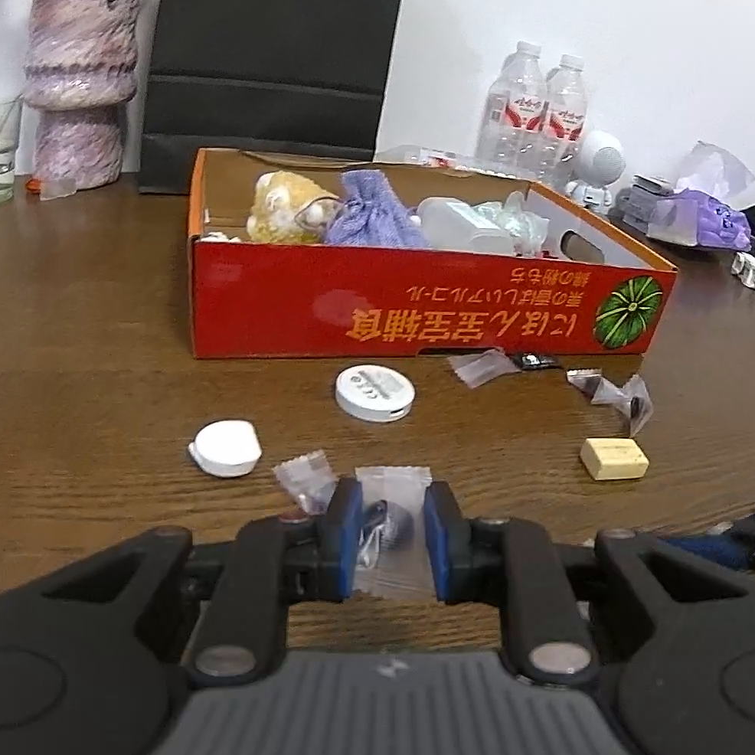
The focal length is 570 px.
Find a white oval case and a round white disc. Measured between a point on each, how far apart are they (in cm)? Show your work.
White oval case: at (226, 448), depth ≈ 23.4 cm
Round white disc: at (375, 390), depth ≈ 29.5 cm
Difference across the image ≈ 6.5 cm
Depth difference = 29.5 - 23.4 = 6.1 cm
Total distance = √(difference across the image² + depth difference²) = √(6.5² + 6.1²) = 8.9 cm
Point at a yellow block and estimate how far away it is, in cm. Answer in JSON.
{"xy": [615, 459], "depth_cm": 27.4}
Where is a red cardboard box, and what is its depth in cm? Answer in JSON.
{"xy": [431, 308], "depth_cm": 33.3}
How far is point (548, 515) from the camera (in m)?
0.25
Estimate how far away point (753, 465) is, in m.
0.31
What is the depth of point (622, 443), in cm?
28.6
